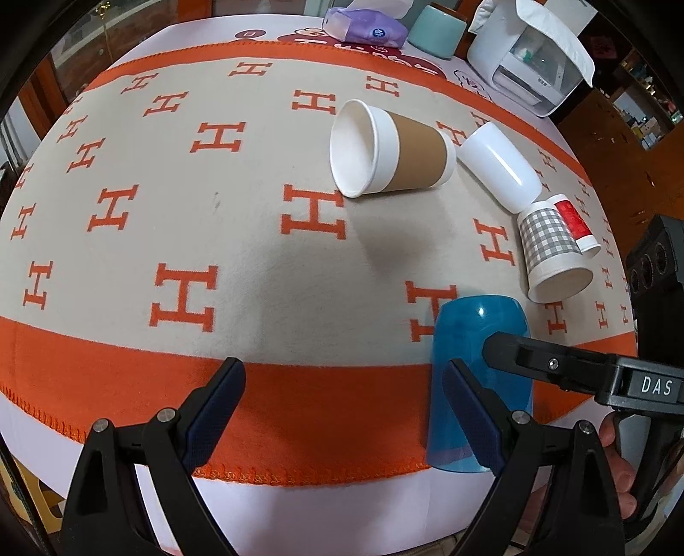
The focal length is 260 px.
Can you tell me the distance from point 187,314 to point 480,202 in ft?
0.908

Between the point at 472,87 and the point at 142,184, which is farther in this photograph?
the point at 472,87

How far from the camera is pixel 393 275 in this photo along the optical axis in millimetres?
183

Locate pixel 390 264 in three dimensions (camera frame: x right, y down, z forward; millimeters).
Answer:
(36, -19, 186)

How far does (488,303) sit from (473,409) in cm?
8.0

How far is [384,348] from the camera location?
166 millimetres

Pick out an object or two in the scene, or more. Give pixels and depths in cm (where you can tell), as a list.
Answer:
- red cup (574, 225)
- white cup (496, 167): 20.7 cm
- blue cup (478, 342)
- white printer (530, 59)
- brown-sleeved paper cup (384, 149): 14.3 cm
- H-patterned cloth (170, 192): 16.3 cm

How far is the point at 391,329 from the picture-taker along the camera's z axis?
17.1 centimetres

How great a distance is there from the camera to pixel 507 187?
0.210 meters

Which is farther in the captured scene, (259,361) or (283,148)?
(283,148)

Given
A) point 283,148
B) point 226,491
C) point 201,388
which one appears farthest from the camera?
point 283,148

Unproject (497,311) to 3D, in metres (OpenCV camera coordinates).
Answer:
(0.092, 0.013, 0.135)

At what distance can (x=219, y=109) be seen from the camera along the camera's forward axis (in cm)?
19.8

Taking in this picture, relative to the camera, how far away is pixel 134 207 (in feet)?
0.502

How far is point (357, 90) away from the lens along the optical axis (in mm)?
250

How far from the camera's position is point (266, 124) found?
0.203 metres

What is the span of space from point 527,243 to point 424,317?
0.139 m

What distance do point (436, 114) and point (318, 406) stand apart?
354 millimetres
